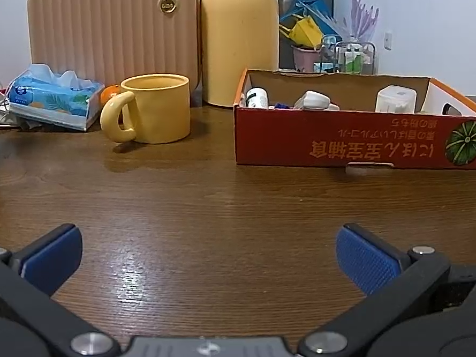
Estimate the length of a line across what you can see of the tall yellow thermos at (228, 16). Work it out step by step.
Physical size ~ 13.7 cm
Edge pixels: (201, 14), (279, 21)
Apparent size = sqrt((279 - 201)**2 + (21 - 14)**2) = 78 px
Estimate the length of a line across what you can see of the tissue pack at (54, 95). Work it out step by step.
Physical size ~ 7.6 cm
Edge pixels: (48, 123), (60, 75)
Apparent size = sqrt((60 - 48)**2 + (123 - 75)**2) = 49 px
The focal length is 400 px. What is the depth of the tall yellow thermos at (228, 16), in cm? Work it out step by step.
Distance from the camera = focal length * physical size / apparent size = 400 * 13.7 / 78 = 70.3 cm
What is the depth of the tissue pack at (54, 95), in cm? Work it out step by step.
Distance from the camera = focal length * physical size / apparent size = 400 * 7.6 / 49 = 62.0 cm
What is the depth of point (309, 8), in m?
2.706
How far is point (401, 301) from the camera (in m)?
0.072
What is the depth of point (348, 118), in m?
0.429
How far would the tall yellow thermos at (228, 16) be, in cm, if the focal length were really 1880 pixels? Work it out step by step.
Distance from the camera = focal length * physical size / apparent size = 1880 * 13.7 / 78 = 330.2 cm
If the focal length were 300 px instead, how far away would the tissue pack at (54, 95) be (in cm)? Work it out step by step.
Distance from the camera = focal length * physical size / apparent size = 300 * 7.6 / 49 = 46.5 cm
